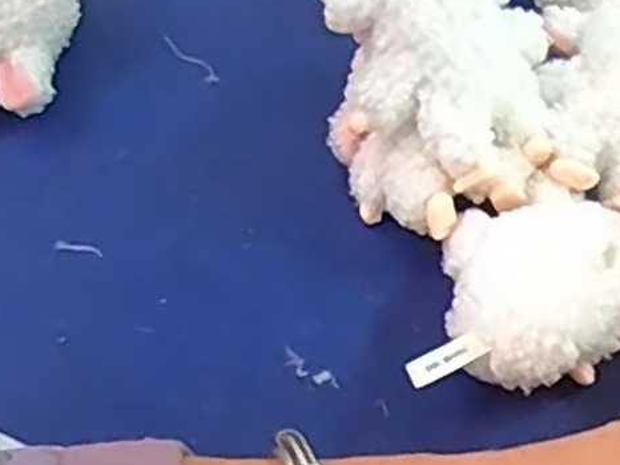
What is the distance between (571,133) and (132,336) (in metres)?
0.227

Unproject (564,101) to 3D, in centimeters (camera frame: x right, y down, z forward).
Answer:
(12.5, -6.4, 43.2)

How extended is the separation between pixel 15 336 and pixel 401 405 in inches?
7.06

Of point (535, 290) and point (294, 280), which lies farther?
point (294, 280)

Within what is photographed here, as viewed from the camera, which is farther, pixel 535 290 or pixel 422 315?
pixel 422 315

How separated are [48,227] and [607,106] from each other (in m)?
0.277

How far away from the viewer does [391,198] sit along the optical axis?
1.350ft

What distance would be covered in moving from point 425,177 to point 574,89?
0.307 ft

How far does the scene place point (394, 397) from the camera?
38.8cm

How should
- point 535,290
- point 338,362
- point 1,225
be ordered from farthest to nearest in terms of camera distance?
1. point 1,225
2. point 338,362
3. point 535,290

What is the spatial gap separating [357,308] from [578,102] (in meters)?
0.147

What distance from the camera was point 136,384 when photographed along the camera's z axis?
40.0 centimetres

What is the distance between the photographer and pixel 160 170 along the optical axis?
1.497 ft

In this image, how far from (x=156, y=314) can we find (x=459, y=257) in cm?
14.3

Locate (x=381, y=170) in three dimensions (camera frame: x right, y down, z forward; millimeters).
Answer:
(34, -29, 423)

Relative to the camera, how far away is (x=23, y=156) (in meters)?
0.469

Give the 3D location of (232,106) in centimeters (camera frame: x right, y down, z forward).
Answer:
(-4.2, -6.8, 48.4)

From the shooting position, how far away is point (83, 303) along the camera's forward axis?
42.2cm

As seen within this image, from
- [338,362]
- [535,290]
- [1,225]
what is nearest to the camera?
[535,290]

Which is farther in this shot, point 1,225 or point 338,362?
point 1,225

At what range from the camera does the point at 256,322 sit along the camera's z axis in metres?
0.411

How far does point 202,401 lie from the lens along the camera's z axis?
1.279 feet

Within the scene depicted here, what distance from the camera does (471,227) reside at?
402 millimetres
